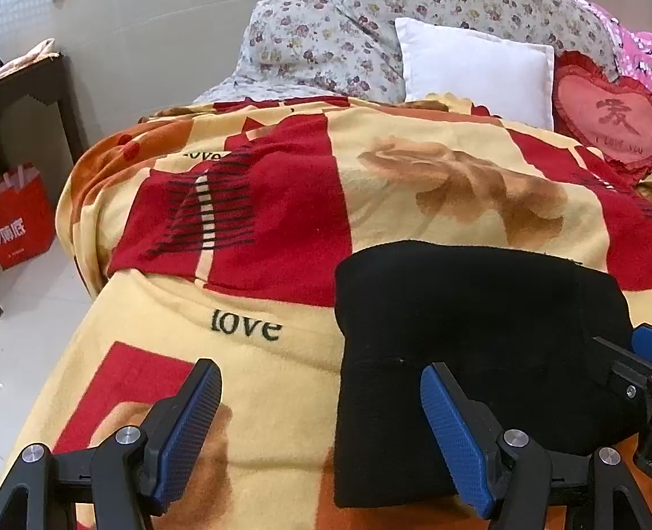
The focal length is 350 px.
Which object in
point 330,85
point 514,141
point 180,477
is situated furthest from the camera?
point 330,85

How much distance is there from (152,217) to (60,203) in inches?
8.73

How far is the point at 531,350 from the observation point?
17.1 centimetres

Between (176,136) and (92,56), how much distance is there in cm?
117.6

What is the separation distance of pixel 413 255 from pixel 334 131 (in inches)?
9.24

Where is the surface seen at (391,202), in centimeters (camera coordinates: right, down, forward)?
(5.5, -5.3, 28.9)

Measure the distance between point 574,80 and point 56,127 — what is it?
198.2 cm

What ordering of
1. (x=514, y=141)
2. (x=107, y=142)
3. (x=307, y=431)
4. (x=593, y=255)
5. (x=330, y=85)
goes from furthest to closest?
1. (x=330, y=85)
2. (x=107, y=142)
3. (x=514, y=141)
4. (x=593, y=255)
5. (x=307, y=431)

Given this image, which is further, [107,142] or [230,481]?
[107,142]

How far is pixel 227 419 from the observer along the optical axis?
0.629 feet

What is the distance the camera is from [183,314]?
0.831 feet

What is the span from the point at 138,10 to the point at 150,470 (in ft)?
4.96

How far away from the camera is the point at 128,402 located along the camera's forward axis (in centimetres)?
19.5

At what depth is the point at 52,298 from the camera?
0.99 metres

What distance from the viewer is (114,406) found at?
0.19 m

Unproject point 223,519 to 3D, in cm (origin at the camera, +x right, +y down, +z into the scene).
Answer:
(-5.4, 13.4, 14.6)

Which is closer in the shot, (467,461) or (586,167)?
(467,461)

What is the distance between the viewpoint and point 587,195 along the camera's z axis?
266 mm

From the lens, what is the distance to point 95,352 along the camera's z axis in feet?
0.74

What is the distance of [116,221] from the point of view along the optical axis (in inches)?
15.38

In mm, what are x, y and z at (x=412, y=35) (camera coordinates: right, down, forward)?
(204, -543, 685)

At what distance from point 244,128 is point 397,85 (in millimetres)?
417

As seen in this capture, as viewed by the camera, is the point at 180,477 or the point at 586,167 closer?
the point at 180,477
